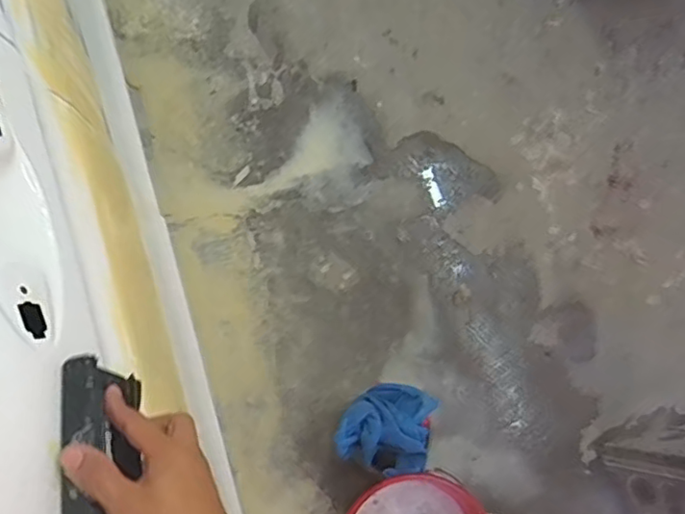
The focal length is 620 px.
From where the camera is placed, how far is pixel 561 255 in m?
1.458

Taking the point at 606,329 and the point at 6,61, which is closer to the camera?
the point at 6,61

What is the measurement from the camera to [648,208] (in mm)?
1506

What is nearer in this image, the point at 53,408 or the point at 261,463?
the point at 53,408

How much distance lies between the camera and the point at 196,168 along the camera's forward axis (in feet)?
4.881

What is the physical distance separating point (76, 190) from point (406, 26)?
122.7 centimetres

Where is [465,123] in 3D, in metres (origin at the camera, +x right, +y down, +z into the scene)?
(0.308, -0.335, 1.558)

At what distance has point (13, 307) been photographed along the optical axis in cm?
44.9

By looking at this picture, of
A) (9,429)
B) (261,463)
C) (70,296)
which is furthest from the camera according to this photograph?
(261,463)

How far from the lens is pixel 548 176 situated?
150.4 centimetres

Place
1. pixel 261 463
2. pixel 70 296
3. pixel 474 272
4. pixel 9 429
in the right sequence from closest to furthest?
pixel 9 429
pixel 70 296
pixel 261 463
pixel 474 272

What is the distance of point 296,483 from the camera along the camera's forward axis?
4.250ft

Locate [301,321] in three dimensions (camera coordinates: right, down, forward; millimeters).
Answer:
(-92, 146, 1393)

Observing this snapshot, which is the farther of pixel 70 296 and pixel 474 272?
pixel 474 272

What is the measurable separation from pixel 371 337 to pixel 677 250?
2.490 feet

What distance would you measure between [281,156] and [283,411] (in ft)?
1.981

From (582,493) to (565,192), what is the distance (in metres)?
0.684

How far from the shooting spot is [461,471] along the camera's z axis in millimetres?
1331

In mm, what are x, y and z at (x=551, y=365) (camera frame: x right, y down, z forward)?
(469, 243, 1390)

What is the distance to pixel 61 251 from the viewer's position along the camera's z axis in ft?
1.711

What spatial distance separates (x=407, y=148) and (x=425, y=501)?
2.636 feet

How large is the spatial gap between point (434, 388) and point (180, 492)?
0.987 m

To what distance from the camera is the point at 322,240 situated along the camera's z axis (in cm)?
144.6
